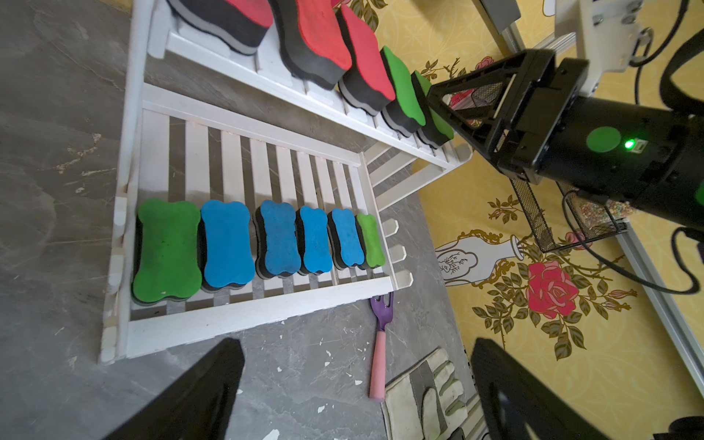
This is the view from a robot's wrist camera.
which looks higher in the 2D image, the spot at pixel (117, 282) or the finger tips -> the spot at pixel (117, 282)
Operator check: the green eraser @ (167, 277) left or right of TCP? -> left
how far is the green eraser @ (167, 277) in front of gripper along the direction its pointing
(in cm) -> 7.0 centimetres
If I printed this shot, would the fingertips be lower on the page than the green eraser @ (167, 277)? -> yes
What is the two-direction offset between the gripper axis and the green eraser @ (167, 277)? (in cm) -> left: 12.9 centimetres and down: 2.5 centimetres
